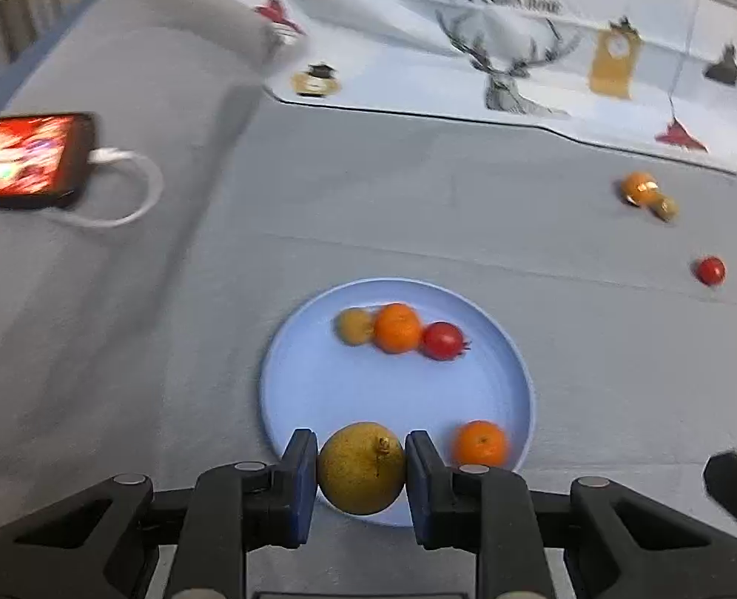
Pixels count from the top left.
camera-to-grey sheet at pixel (528, 201) distance (mm) = 546
the tangerine at pixel (399, 328) depth value (mm) = 411
more distant: the yellow-brown pear at pixel (362, 469) or the blue plate at pixel (306, 400) = blue plate
which farther the spot at pixel (527, 249) or the red fruit at pixel (443, 339) = spot at pixel (527, 249)
